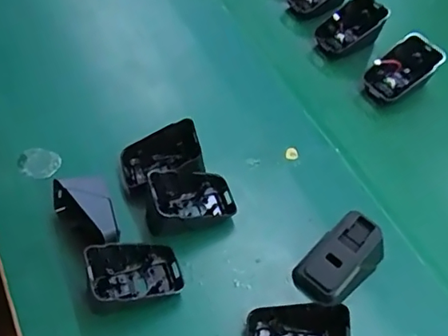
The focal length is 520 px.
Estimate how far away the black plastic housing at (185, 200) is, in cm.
41.0
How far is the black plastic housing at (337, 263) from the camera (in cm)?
38.0
